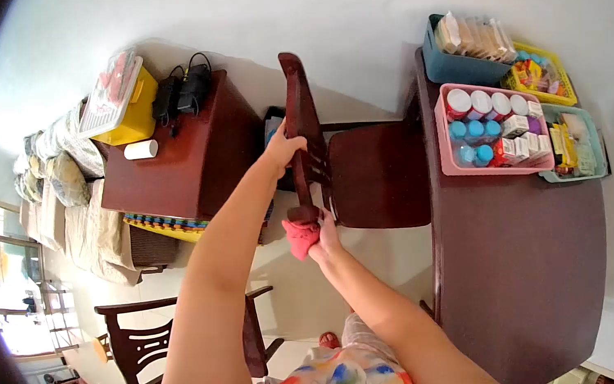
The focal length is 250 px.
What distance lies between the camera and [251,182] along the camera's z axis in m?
0.420

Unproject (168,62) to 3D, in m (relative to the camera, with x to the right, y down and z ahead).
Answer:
(-0.574, -0.490, 0.790)

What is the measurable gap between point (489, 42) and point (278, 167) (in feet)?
2.129

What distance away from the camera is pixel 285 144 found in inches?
19.19

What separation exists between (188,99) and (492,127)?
3.194 feet

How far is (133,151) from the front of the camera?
83.7 cm

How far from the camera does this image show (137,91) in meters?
0.704

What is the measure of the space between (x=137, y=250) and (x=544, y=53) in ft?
6.649

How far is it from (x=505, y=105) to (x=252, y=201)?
0.659m

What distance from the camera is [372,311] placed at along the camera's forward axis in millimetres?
392

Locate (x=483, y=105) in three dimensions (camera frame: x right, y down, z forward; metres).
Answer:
(0.443, -0.221, 0.496)

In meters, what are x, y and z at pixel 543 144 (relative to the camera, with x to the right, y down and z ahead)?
(0.621, -0.122, 0.437)

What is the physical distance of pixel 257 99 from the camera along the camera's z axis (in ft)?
3.510

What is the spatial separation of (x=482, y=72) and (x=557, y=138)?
32.0 centimetres

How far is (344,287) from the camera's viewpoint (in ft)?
1.470

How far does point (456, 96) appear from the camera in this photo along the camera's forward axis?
1.678ft

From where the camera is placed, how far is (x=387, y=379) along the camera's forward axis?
25.7cm
